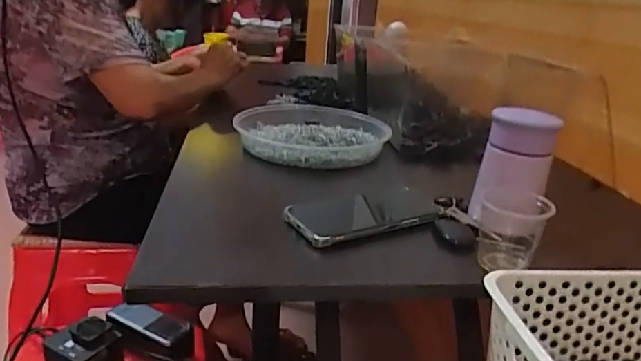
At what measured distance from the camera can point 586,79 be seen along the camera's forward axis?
0.756 m

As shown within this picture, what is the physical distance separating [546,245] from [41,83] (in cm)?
89.4

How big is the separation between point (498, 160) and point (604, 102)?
1.127ft

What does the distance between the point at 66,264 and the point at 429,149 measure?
0.754 metres

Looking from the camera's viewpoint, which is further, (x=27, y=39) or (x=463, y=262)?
(x=27, y=39)

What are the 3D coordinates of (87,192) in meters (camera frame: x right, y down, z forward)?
(-0.426, 0.022, 0.918)

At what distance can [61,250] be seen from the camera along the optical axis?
1.002 m

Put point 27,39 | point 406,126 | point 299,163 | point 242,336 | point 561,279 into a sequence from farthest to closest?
point 242,336
point 27,39
point 406,126
point 299,163
point 561,279

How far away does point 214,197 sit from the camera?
0.720 meters

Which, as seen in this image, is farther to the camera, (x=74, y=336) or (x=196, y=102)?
(x=196, y=102)

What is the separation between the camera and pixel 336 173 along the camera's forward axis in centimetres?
67.9

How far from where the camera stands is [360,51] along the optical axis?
111.3 centimetres

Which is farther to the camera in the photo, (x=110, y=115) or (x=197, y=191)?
(x=110, y=115)

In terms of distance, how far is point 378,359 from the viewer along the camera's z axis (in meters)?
0.656

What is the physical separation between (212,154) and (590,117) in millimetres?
582

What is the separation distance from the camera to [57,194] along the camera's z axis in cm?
91.1

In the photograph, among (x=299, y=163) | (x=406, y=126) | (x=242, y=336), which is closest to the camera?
(x=299, y=163)

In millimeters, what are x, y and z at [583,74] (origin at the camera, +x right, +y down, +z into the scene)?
(396, -160, 756)

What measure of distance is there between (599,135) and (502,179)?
365mm

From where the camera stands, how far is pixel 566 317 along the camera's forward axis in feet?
1.527

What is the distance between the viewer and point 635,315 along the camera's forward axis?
0.476 meters

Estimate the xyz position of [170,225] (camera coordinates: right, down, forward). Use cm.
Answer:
(-21.1, 6.3, 70.8)

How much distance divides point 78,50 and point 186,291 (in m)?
0.645
